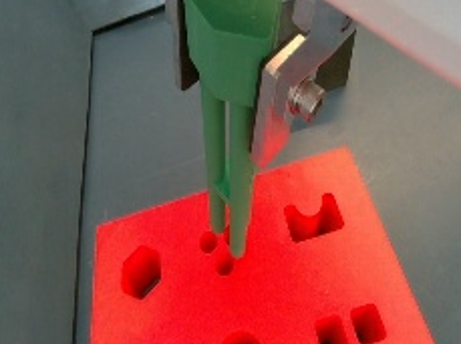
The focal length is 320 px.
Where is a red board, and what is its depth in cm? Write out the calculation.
Pixel: (319, 292)
Edges: (95, 287), (407, 287)
Size in pixels = 407 - 95 = 312 px
Physical size: about 23.2 cm
Distance = focal length * physical size / size in pixels = 320 * 23.2 / 312 = 23.8 cm
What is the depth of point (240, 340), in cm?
23.5
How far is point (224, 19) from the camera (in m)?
0.12
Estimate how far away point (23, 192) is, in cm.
31.5
